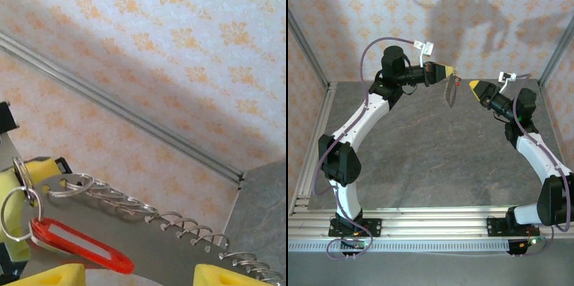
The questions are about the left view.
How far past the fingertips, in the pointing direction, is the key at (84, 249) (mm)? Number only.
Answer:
43
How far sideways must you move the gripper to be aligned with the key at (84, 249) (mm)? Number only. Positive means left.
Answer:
26
